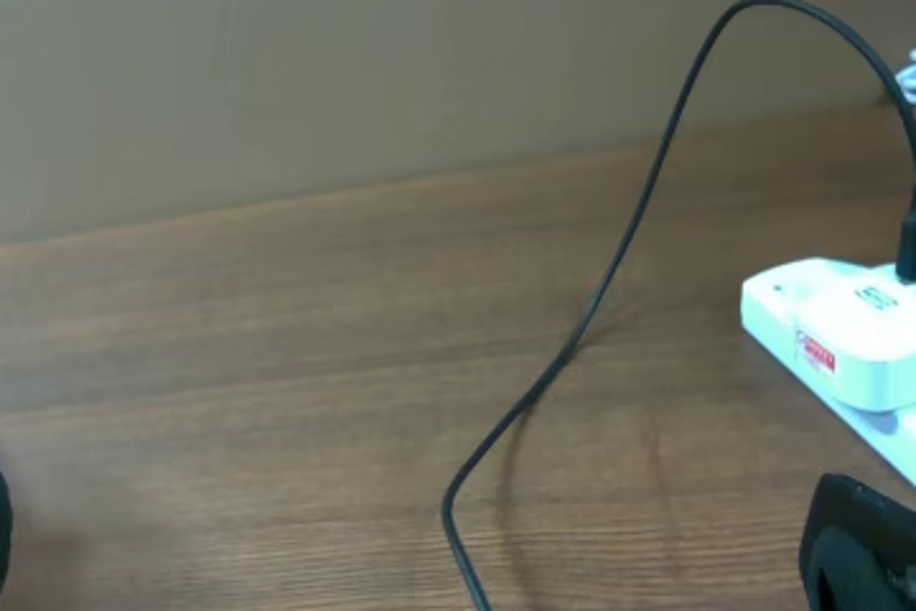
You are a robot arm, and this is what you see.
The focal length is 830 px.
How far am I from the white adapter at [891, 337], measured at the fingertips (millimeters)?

Roughly 261 mm

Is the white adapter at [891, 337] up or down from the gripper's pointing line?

Down

